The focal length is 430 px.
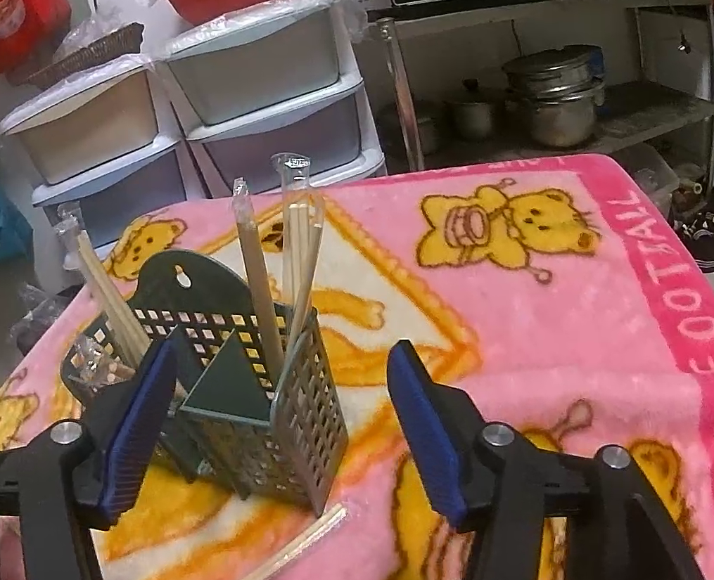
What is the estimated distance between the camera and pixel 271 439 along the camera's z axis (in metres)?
0.212

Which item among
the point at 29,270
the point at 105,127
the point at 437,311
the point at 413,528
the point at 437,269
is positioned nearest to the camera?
the point at 413,528

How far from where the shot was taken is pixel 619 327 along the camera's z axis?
12.71 inches

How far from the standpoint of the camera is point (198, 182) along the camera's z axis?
0.811m

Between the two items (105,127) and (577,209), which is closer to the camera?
(577,209)

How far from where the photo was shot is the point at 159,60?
23.58 inches

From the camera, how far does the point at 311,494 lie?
0.246 metres

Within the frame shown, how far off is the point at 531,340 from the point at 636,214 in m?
0.242

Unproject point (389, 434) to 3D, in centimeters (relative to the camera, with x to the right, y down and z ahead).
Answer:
(2.6, 10.5, 30.1)

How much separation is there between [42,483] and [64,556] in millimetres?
18

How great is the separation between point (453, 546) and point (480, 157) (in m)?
0.889

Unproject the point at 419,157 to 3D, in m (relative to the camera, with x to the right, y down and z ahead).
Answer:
(0.122, -0.244, 0.776)

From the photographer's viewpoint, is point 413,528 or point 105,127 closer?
point 413,528

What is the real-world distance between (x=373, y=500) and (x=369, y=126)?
71.5 centimetres

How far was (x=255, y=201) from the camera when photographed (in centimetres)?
67.7

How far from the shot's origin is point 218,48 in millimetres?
592

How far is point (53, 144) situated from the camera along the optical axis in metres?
0.641

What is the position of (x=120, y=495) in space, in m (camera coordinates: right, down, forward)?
(-0.044, 0.043, 0.069)

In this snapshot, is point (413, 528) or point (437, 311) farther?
point (437, 311)

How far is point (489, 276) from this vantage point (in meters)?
0.416

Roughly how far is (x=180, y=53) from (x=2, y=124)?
40.3cm

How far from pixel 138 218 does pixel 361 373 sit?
0.566 meters

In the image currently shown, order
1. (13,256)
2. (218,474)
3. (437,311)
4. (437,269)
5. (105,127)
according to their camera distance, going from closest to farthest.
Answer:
1. (218,474)
2. (437,311)
3. (437,269)
4. (105,127)
5. (13,256)
